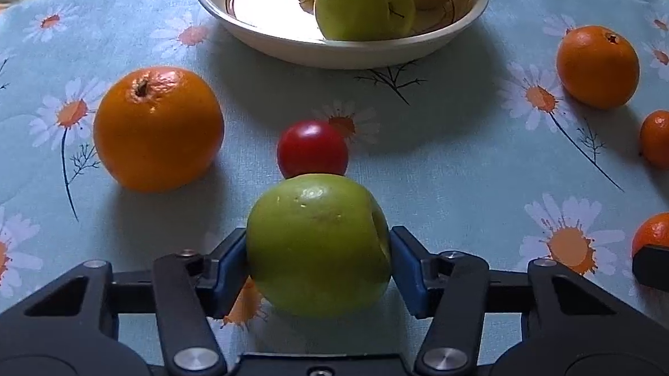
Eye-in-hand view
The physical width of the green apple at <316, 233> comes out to 4.5 cm.
